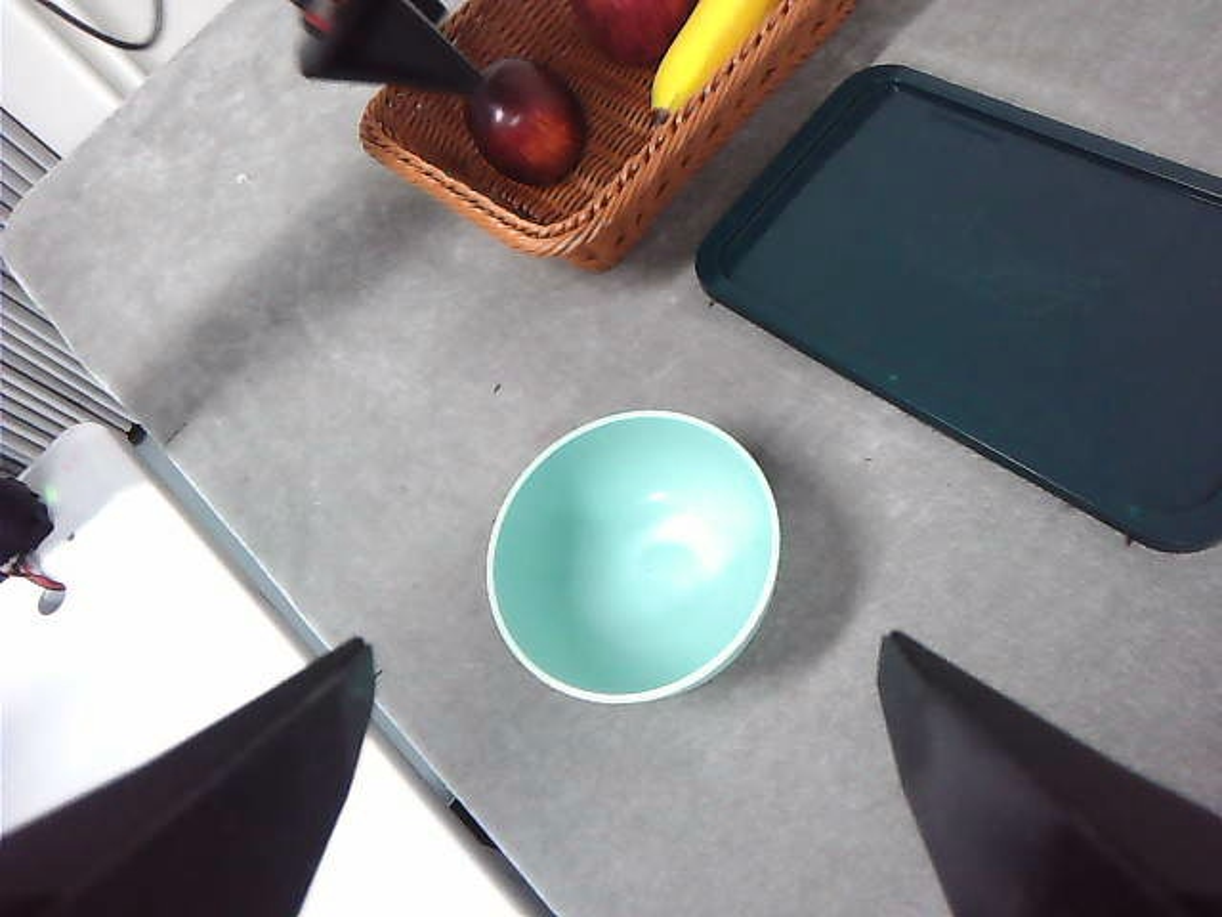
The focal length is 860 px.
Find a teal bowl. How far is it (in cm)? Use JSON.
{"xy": [634, 556], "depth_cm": 39.6}
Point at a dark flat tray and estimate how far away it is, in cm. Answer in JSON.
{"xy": [991, 268], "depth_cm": 39.8}
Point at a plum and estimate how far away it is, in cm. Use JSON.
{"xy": [529, 117], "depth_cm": 46.4}
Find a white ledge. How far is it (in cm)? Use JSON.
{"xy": [170, 667], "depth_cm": 45.5}
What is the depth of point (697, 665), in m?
0.341
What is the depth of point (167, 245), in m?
0.612
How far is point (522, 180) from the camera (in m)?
0.502
